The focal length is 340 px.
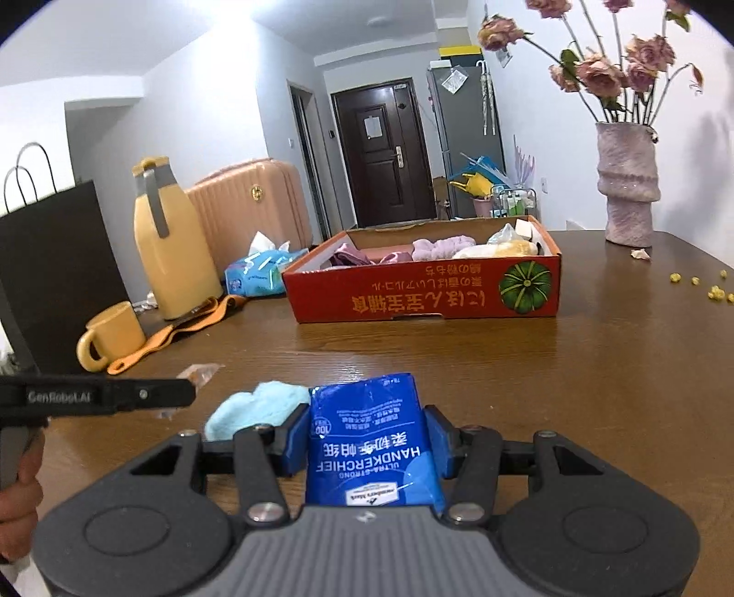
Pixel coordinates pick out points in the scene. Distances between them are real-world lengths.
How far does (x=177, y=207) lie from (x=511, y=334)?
1.892 ft

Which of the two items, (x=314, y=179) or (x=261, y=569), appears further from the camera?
(x=314, y=179)

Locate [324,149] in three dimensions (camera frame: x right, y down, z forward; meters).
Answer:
(-0.561, -2.299, 3.864)

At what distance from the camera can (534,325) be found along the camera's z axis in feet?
1.080

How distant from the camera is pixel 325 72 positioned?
3812 mm

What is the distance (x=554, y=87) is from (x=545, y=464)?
169.6 cm

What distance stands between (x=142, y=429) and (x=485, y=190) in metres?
2.686

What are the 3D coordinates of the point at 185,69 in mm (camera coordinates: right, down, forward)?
(-1757, -2505, 2178)

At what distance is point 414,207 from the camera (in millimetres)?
4643

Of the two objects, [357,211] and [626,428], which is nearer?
[626,428]

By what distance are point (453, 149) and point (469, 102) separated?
0.479 m

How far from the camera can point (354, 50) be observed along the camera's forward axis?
340.0 centimetres

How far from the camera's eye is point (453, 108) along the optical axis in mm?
2474

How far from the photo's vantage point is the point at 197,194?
0.614 m

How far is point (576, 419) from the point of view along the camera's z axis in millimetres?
207

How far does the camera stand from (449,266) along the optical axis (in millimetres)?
343

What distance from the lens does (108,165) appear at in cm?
275.4

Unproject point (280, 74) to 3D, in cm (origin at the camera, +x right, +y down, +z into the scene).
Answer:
(-91.0, -265.2, 270.8)

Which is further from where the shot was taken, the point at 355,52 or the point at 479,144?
the point at 355,52

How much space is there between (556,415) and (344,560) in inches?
8.81

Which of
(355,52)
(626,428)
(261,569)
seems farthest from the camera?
(355,52)

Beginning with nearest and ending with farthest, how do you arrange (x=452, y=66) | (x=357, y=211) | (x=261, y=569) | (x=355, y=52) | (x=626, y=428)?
1. (x=261, y=569)
2. (x=626, y=428)
3. (x=452, y=66)
4. (x=355, y=52)
5. (x=357, y=211)

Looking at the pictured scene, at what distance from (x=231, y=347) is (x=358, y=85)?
15.968ft
